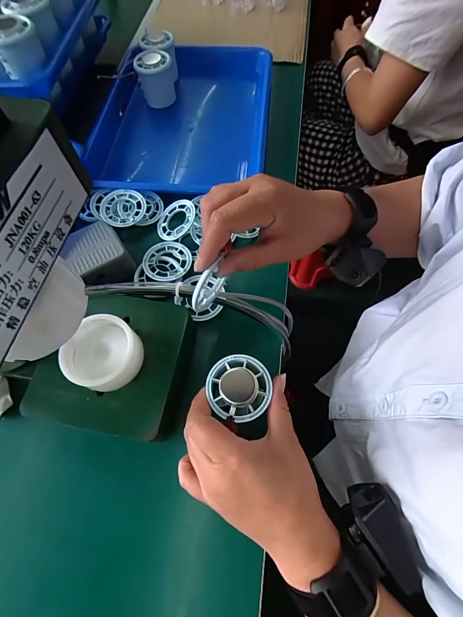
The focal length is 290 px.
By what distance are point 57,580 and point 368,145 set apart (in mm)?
1078

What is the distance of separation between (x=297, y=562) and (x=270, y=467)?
0.207ft

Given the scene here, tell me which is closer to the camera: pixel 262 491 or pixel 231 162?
pixel 262 491

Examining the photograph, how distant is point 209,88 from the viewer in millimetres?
551

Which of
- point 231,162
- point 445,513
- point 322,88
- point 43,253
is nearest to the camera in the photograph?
point 43,253

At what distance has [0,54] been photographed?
339 millimetres

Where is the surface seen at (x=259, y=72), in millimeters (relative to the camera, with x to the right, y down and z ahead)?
(51, -430, 533)

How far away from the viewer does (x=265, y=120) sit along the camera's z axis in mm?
668

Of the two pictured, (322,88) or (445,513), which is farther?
(322,88)

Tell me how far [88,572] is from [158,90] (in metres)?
0.88

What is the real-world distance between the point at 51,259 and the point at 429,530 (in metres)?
0.26

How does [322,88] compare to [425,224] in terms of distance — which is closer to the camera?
[425,224]

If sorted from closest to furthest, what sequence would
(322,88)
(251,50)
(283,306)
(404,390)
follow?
(404,390)
(283,306)
(251,50)
(322,88)

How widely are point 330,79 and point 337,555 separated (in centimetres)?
118.5

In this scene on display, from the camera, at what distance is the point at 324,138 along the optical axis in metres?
0.77

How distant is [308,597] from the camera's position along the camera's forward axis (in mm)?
195

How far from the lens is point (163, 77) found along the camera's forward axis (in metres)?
0.45

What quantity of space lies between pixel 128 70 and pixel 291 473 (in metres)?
0.58

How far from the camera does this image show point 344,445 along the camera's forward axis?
0.31m

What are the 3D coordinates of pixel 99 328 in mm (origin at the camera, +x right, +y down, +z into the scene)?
(-118, 18, 262)

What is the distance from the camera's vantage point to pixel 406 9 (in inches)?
15.99

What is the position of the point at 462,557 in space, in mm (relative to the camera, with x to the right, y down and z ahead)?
(131, 142, 168)

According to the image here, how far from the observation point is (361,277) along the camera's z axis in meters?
0.26
